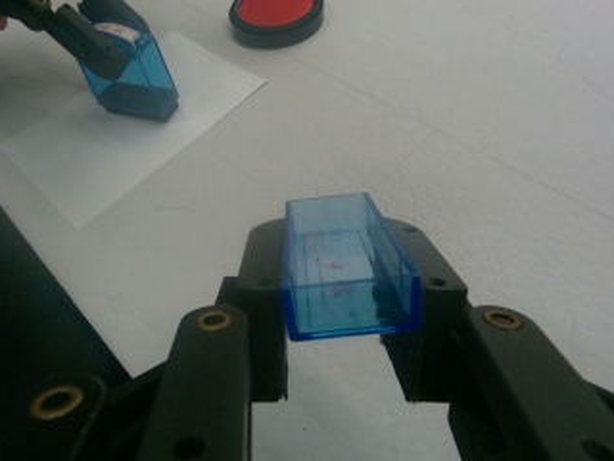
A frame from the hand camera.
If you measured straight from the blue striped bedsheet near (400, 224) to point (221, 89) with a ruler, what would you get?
No blue striped bedsheet in view, so I can't say.
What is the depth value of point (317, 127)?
0.246m from the camera.
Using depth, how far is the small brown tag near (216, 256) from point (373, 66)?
I can't tell, because I don't see any small brown tag.
